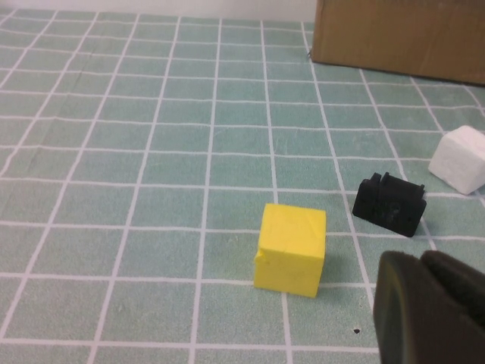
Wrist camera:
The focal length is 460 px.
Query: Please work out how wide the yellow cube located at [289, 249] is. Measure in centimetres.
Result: 3.5
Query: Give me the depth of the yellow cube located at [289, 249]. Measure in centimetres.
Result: 23.7
